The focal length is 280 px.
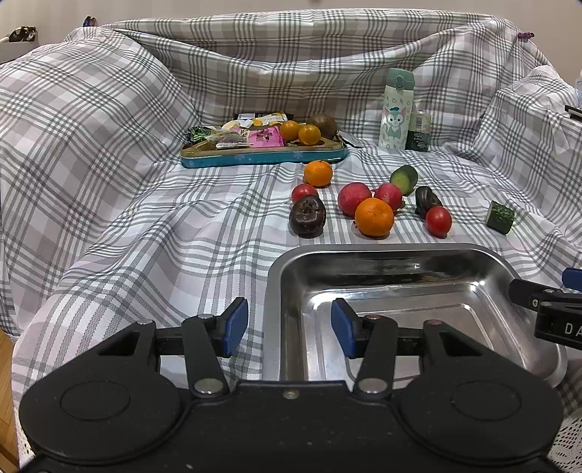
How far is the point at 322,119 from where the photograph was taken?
0.490m

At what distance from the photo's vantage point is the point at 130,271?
16.5 centimetres

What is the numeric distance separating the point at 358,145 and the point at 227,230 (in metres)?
0.358

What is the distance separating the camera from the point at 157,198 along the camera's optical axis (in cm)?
35.7

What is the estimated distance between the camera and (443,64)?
0.467m

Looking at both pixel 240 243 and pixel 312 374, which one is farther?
pixel 240 243

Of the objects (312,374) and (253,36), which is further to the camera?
(253,36)

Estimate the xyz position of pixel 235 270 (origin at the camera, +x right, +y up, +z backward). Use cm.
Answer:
(-5.0, -3.0, -24.7)

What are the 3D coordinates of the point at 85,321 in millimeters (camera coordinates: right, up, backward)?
(-110, -45, -114)

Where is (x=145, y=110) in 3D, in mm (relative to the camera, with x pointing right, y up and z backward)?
(-273, 237, -431)

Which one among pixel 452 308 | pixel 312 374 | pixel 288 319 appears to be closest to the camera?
pixel 312 374

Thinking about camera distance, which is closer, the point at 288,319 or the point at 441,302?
the point at 288,319

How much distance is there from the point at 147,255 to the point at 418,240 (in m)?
0.264

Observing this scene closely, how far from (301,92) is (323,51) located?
11.6 cm

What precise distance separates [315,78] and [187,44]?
29.9 centimetres

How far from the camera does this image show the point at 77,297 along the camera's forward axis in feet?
0.411

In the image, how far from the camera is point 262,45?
0.523m

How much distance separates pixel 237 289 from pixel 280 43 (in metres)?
0.559

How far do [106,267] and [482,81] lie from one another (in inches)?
30.21

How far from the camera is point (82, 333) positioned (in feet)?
0.351

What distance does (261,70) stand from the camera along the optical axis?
508mm

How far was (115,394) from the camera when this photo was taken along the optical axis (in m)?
0.048

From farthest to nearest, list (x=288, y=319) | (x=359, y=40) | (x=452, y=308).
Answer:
(x=359, y=40), (x=452, y=308), (x=288, y=319)
